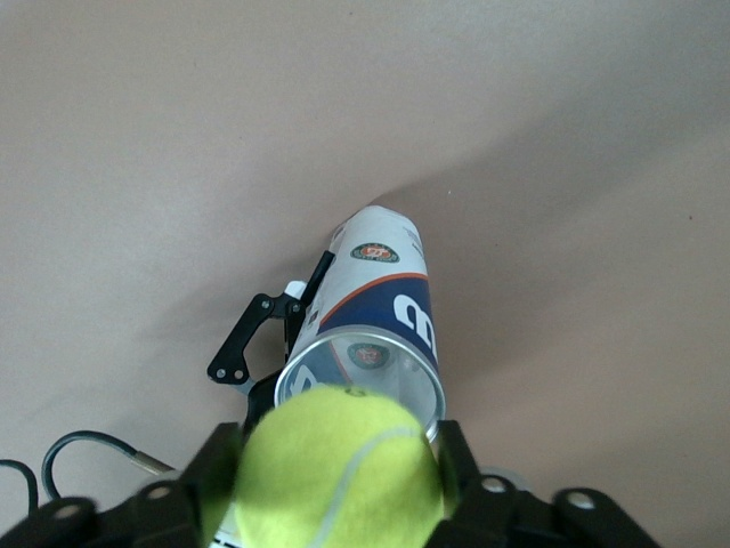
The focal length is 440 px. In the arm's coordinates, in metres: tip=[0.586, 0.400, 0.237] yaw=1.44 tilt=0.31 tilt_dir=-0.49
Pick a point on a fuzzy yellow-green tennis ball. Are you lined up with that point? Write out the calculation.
Fuzzy yellow-green tennis ball: pixel (338, 470)
Where the gripper would land: (349, 388)
Gap right in the picture: about 0.006 m (as if seen from straight overhead; perspective puts the point's pixel left of the landing spot)
Gap up in the picture: about 0.018 m (as if seen from straight overhead; perspective puts the point's pixel below the landing spot)
Picture right, in the arm's axes = (cos(yaw), sin(yaw)) = (cos(1.44), sin(1.44)) = (0.130, 0.991)
Picture up, in the arm's axes = (-sin(yaw), cos(yaw)) = (-0.991, 0.130)
Move = gap right * picture right + gap up * picture up = 0.006 * (0.130, 0.991) + 0.018 * (-0.991, 0.130) = (-0.017, 0.008) m
Goal = tip + move = (0.586, 0.400) + (-0.017, 0.008) = (0.569, 0.408) m
Distance to move = sqrt((-0.017)^2 + 0.008^2) = 0.019 m
Lined up (within 0.02 m)? 0.019 < 0.02, so yes
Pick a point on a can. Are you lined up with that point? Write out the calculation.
Can: pixel (366, 336)
Where the gripper would land: (349, 388)
Gap right in the picture: about 0.008 m
Gap up in the picture: about 0.025 m
Picture right, in the arm's axes = (cos(yaw), sin(yaw)) = (cos(1.44), sin(1.44)) = (0.130, 0.991)
Picture up, in the arm's axes = (-sin(yaw), cos(yaw)) = (-0.991, 0.130)
Move = gap right * picture right + gap up * picture up = 0.008 * (0.130, 0.991) + 0.025 * (-0.991, 0.130) = (-0.024, 0.011) m
Goal = tip + move = (0.586, 0.400) + (-0.024, 0.011) = (0.562, 0.411) m
Distance to move = sqrt((-0.024)^2 + 0.011^2) = 0.026 m
Lined up (within 0.02 m)? 0.026 >= 0.02, so no
